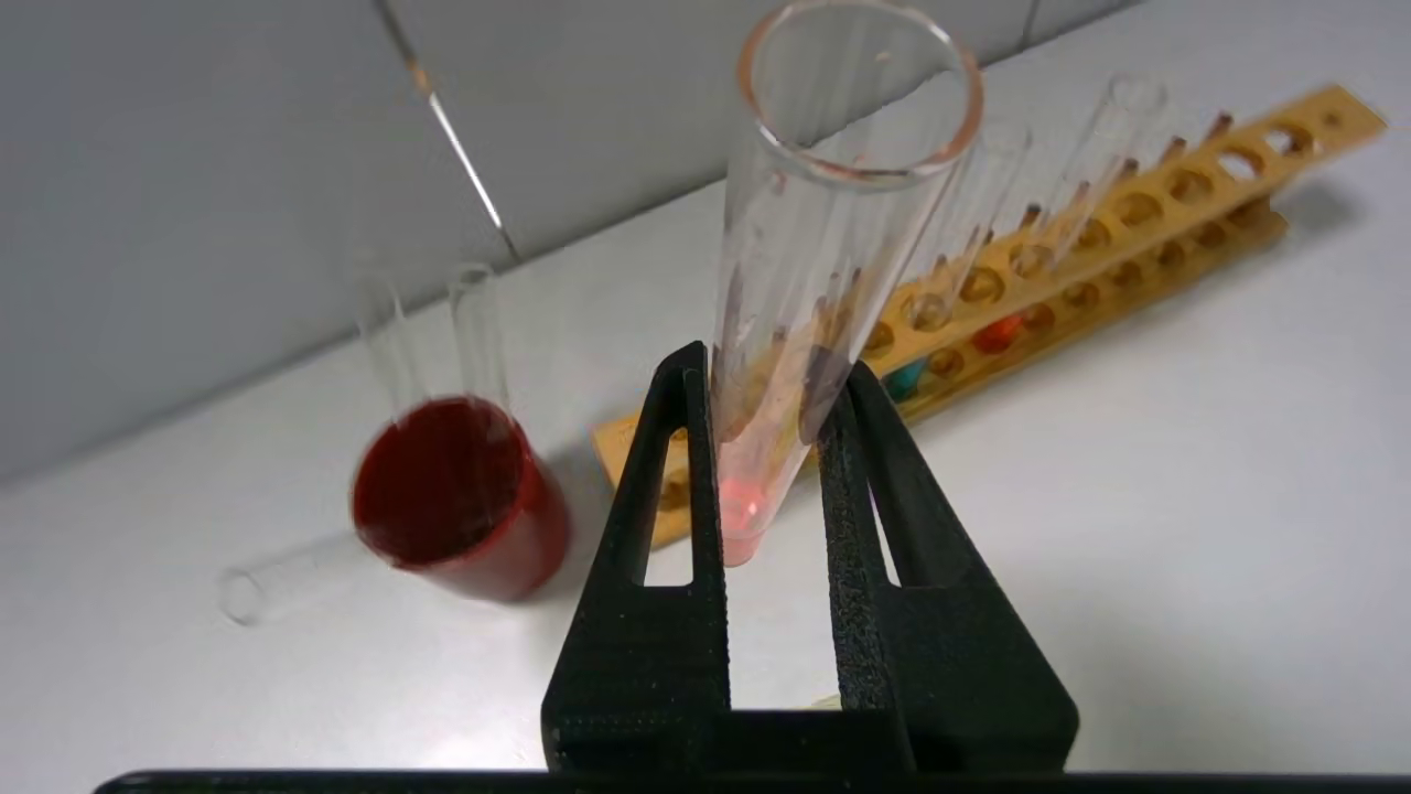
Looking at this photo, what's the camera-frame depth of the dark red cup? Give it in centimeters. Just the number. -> 36.0
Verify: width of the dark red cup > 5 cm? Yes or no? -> Yes
